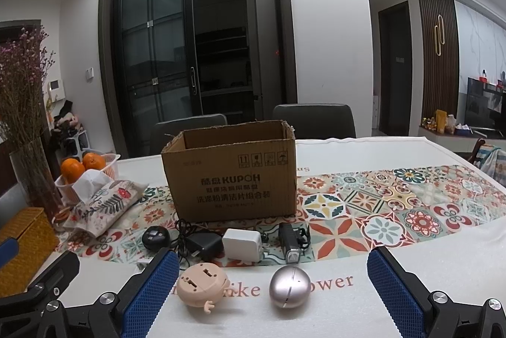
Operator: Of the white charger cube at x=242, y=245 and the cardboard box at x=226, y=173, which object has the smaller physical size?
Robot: The white charger cube.
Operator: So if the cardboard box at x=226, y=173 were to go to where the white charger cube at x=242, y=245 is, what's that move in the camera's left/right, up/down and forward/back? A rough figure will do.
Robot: Right: 3cm / down: 11cm / back: 6cm.
